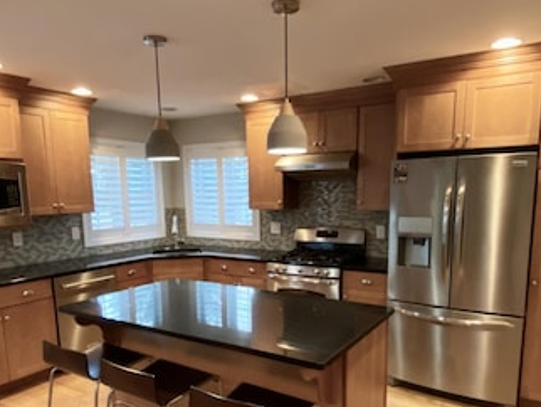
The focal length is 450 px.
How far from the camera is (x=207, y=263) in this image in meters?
4.63

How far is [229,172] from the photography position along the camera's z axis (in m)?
5.14

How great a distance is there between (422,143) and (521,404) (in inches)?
76.8

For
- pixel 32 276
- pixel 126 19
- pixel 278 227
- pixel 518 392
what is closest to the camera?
pixel 126 19

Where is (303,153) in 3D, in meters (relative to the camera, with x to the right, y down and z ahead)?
(0.29, -0.41, 4.07)

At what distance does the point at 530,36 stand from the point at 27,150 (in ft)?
12.2

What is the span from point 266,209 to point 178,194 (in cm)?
147

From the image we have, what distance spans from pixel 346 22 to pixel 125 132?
3201 millimetres

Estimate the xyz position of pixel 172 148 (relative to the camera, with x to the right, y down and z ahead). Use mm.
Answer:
(-583, -303, 2724)

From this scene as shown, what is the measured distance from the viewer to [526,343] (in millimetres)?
2866

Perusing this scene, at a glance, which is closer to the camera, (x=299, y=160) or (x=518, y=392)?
(x=518, y=392)

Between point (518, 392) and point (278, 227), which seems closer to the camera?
point (518, 392)

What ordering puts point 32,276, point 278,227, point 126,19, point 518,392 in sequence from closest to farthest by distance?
point 126,19, point 518,392, point 32,276, point 278,227

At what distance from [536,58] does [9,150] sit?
12.2ft

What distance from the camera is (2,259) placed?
12.4 feet

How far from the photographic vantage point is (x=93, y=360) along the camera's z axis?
2200mm

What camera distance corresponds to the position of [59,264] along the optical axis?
13.2 feet

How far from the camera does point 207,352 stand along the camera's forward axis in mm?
2234

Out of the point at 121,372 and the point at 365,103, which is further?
the point at 365,103

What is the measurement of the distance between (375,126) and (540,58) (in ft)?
4.14

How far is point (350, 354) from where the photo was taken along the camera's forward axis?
6.38 ft

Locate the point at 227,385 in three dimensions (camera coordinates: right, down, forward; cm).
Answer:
(-22, 94, 219)

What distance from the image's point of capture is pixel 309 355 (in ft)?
5.50
